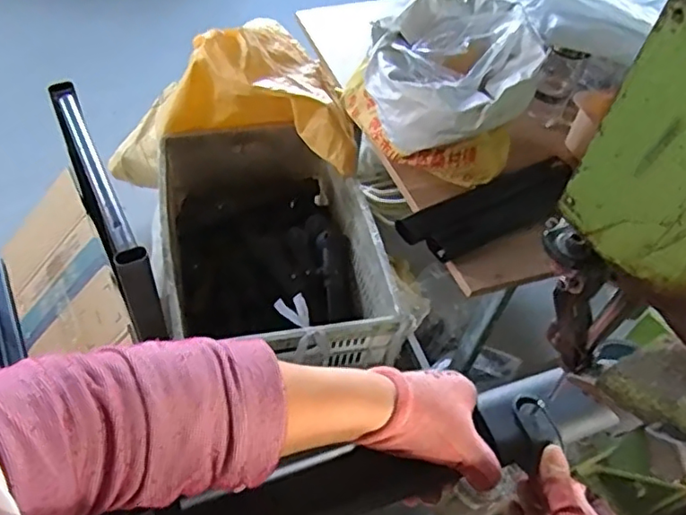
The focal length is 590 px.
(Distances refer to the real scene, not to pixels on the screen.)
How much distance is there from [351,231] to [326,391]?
1140 mm

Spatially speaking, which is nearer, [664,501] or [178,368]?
[178,368]

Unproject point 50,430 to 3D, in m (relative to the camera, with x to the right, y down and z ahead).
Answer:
(-0.142, 0.084, 0.275)

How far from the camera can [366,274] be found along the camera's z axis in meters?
1.44

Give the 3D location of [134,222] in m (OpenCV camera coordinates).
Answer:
(-0.656, -0.108, 1.780)

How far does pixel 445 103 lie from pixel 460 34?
0.12 m

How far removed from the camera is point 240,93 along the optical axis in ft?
4.50

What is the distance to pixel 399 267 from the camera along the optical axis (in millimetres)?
1746

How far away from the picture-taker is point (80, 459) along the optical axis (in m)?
0.29

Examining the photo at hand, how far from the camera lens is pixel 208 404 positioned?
333mm

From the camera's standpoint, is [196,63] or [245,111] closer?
[196,63]

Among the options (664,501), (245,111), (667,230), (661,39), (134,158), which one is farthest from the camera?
(134,158)

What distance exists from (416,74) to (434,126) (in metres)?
0.08

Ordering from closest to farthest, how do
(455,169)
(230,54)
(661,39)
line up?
(661,39) < (455,169) < (230,54)

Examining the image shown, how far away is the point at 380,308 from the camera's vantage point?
1.32 meters

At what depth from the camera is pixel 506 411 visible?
18.81 inches

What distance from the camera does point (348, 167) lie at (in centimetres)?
146.0

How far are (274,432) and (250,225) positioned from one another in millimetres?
1181

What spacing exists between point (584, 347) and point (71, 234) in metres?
1.04

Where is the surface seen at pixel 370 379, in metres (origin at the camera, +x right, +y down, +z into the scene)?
(0.017, 0.082, 0.403)

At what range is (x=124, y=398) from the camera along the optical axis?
0.31 metres

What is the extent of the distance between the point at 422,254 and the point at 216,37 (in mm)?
825

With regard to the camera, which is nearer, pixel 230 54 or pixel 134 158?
pixel 230 54
